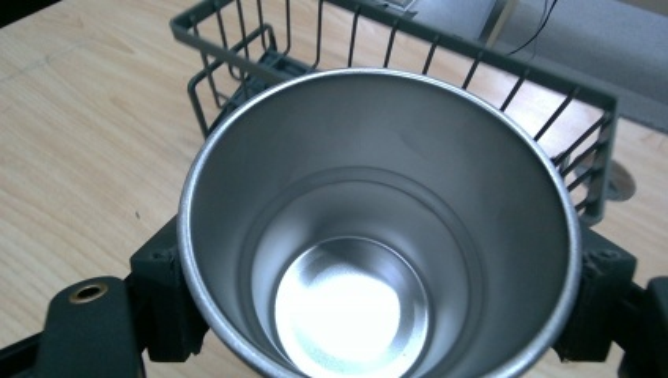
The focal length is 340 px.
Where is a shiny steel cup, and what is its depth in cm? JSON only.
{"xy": [378, 237], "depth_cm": 11.6}
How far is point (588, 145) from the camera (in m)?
0.30
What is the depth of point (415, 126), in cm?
8.5
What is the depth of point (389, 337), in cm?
10.5
